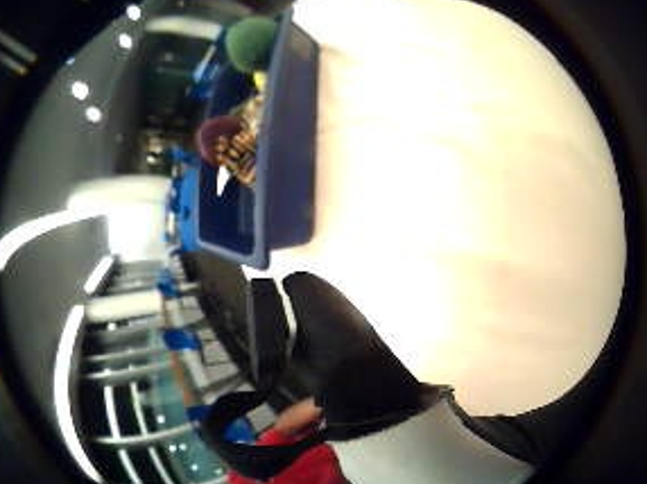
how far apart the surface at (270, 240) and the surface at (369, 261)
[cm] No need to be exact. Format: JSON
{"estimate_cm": 11}
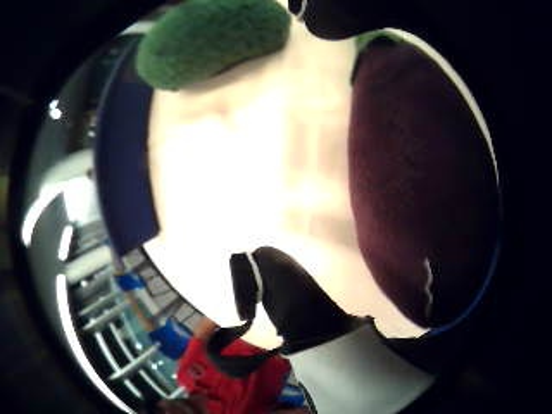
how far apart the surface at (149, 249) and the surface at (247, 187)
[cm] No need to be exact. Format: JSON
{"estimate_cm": 36}
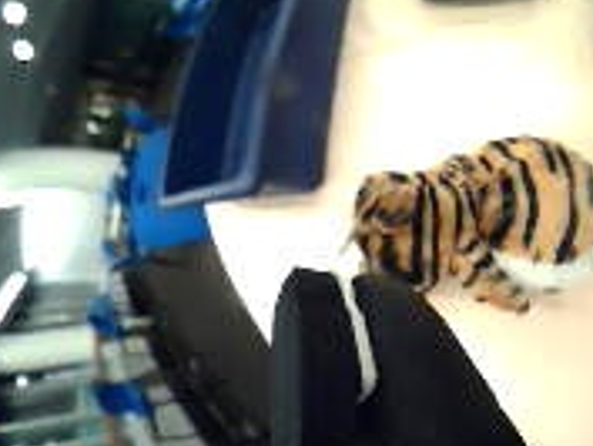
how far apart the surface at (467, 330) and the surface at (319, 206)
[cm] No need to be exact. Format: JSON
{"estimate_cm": 17}
